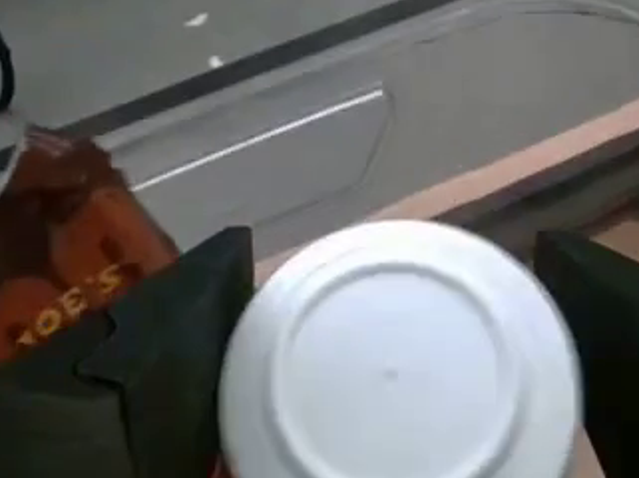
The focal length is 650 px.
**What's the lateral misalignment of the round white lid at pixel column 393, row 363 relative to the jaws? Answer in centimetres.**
left by 0.3

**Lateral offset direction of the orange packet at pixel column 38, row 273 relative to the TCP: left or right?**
left

